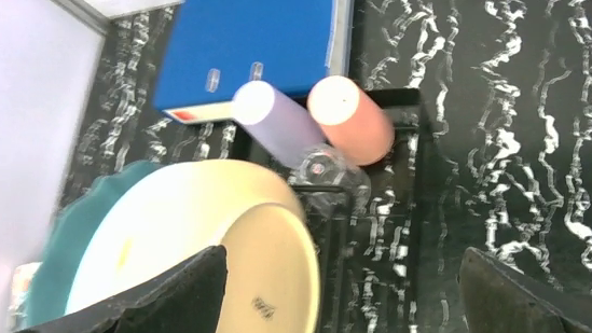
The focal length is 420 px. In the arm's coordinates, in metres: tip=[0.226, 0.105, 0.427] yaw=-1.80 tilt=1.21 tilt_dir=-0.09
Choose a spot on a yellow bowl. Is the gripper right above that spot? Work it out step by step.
Yellow bowl: at (191, 206)
Where the gripper would land: (462, 314)
Gap right in the image ≈ -0.110 m
Gap up in the image ≈ 0.045 m
Image right, in the arm's axes = (cos(yaw), sin(yaw)) = (cos(-1.80), sin(-1.80)) = (-0.227, -0.974)
Image up, in the arm's axes = (-sin(yaw), cos(yaw)) = (0.974, -0.227)
Move = gap right · image right + gap up · image up = -0.110 · (-0.227, -0.974) + 0.045 · (0.974, -0.227) = (0.069, 0.097) m
New position = tip + move = (0.226, 0.105) + (0.069, 0.097) = (0.295, 0.202) m
Length of the move = √(0.069² + 0.097²) = 0.119 m
Lined up (within 0.02 m)? 0.119 ≥ 0.02, so no
